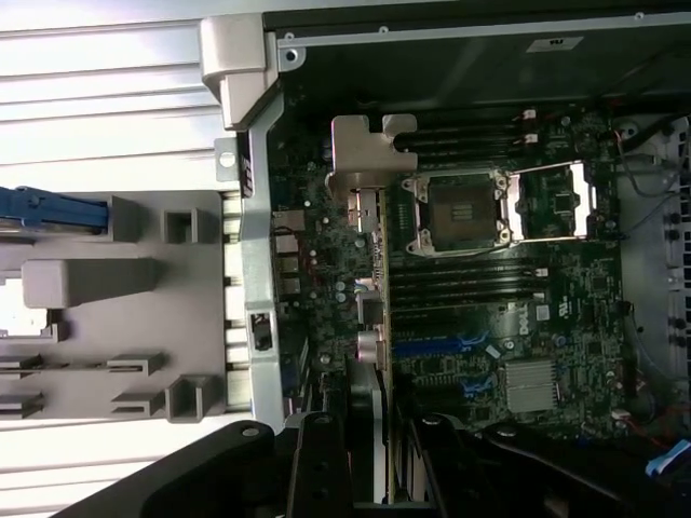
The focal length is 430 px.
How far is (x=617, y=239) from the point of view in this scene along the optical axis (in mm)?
375

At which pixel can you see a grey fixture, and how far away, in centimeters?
(130, 313), 38.6 centimeters

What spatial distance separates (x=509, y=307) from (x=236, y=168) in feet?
0.87

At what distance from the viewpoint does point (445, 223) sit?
1.221 feet

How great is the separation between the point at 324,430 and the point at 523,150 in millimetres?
341

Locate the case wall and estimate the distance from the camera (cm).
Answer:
(251, 269), 22.4 cm

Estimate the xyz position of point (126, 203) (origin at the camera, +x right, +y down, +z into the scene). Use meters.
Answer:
(-0.189, -0.053, 0.367)

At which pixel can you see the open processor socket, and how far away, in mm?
(458, 212), 372 mm

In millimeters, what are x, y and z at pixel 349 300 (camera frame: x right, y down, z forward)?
(4, 32, 374)

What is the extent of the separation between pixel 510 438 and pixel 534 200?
0.32 m

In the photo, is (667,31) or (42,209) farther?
(42,209)

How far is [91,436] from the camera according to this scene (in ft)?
1.30

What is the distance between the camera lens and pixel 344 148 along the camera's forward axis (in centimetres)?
13.5

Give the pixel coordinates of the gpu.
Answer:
(370, 253)

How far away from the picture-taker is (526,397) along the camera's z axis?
374 millimetres

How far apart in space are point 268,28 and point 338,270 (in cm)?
20.3

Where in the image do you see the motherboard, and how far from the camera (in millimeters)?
[563,334], 380 millimeters

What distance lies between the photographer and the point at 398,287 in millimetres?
372

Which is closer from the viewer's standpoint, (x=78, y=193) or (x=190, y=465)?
(x=190, y=465)

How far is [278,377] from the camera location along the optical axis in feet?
0.74

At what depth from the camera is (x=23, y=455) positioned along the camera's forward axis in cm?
39.8

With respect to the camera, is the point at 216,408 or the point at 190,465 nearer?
the point at 190,465
